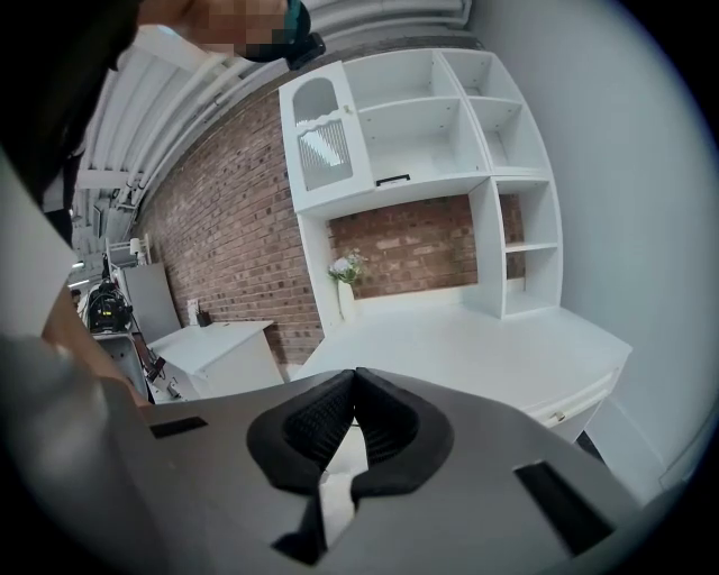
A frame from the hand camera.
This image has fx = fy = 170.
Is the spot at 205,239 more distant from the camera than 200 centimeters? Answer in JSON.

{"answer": false}

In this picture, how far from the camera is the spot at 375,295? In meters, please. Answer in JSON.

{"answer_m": 0.887}

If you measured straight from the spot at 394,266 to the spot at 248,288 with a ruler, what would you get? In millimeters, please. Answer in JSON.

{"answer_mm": 984}

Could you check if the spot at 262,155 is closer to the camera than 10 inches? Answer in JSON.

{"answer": false}

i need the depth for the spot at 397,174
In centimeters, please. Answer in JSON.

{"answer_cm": 67.0}

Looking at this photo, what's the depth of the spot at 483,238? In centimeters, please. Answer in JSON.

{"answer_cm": 57.3}

